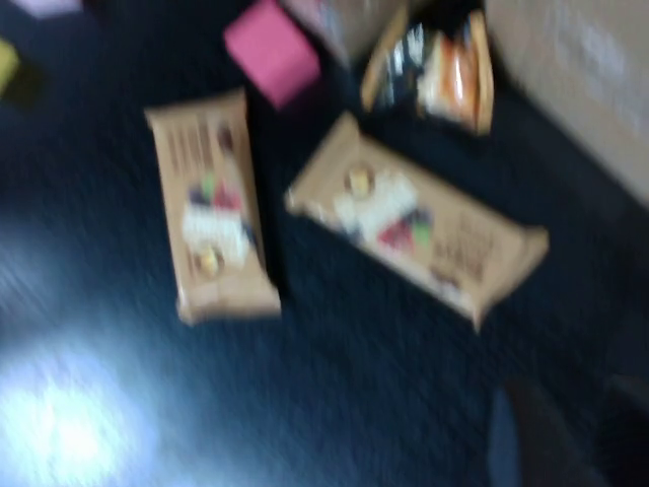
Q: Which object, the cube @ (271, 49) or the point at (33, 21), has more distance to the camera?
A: the point at (33, 21)
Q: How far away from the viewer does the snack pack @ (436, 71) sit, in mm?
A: 345 millimeters
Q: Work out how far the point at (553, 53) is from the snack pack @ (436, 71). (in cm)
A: 6.8 centimeters
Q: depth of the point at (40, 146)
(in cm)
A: 41.1 centimeters
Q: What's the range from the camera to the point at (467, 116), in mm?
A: 348 millimeters
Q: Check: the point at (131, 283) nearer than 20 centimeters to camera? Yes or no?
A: no
